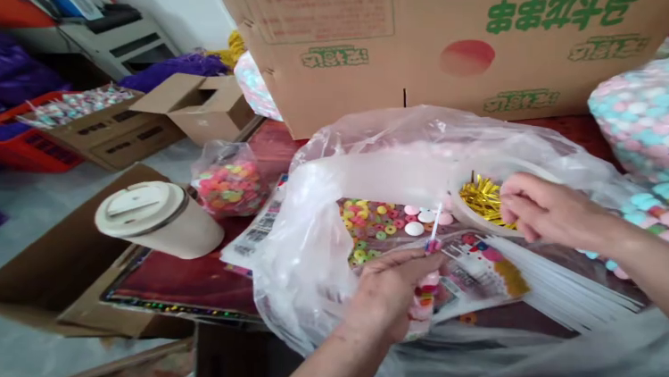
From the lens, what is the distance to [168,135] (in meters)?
1.741

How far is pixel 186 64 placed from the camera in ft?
6.142

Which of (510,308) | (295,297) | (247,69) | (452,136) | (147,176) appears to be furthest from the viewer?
(147,176)

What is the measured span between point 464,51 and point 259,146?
0.474 meters

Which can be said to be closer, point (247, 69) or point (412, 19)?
point (412, 19)

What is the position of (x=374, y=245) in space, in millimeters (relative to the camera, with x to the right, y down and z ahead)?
(60, 104, 422)

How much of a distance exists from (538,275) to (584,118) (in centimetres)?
50.8

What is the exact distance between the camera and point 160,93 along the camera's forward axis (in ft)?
5.015

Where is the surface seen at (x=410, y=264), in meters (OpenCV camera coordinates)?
(0.071, 0.090, 0.268)

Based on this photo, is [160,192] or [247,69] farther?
[247,69]

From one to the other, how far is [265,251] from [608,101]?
60.1 cm

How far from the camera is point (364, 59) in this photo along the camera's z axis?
16.99 inches

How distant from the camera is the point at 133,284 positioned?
471mm

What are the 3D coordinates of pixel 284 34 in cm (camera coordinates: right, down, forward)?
(-7.7, -30.7, 40.5)

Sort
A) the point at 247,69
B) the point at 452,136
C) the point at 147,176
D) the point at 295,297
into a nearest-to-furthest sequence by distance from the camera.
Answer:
the point at 295,297 < the point at 452,136 < the point at 247,69 < the point at 147,176

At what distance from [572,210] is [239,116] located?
1437mm

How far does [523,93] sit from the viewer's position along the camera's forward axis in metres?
0.485

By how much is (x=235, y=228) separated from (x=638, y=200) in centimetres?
59.4

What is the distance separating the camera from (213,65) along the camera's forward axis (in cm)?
189.8

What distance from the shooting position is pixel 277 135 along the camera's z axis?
665 millimetres

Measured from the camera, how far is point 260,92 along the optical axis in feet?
2.009

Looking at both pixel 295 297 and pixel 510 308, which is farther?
pixel 510 308

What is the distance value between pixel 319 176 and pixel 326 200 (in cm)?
3.6
